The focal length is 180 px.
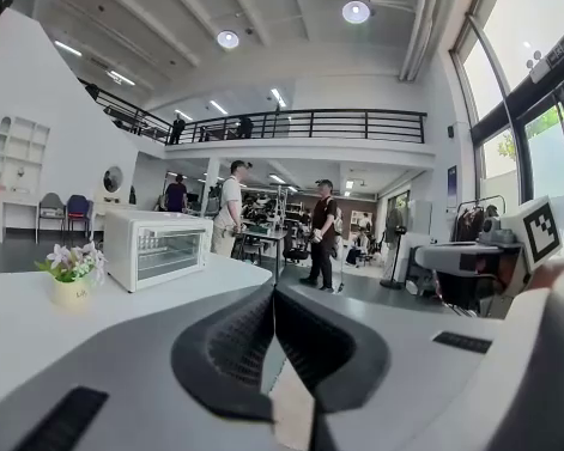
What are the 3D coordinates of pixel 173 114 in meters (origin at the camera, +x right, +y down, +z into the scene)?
(-5.209, -5.204, 6.697)

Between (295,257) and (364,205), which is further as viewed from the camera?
(364,205)

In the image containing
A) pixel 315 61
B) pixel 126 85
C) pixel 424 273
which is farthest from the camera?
pixel 126 85

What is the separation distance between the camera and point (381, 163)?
3.267 m

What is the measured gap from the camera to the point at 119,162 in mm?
2870

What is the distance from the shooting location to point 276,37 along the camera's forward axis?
3.525 meters

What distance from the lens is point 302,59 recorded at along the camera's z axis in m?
3.713

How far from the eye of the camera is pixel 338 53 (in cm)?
339.9

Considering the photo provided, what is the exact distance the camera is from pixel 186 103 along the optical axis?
237.62 inches

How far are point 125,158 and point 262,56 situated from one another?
481.0 centimetres

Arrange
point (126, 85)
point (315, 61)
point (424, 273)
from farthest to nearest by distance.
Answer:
point (126, 85)
point (315, 61)
point (424, 273)

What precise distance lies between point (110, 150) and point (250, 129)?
367.2 centimetres

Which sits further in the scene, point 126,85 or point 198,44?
point 126,85

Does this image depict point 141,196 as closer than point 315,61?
No

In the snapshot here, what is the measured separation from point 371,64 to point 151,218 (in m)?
5.561

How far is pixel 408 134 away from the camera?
10.467 ft

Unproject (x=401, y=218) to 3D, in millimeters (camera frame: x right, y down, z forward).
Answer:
(2662, -95, 3660)

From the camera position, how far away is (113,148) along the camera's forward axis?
2.669 metres

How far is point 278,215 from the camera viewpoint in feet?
13.991

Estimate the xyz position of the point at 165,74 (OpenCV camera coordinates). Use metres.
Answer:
(-4.579, -5.832, 4.767)

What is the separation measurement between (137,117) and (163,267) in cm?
654.7

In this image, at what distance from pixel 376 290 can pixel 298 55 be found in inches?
237.60

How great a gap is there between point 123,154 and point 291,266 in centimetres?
453.9
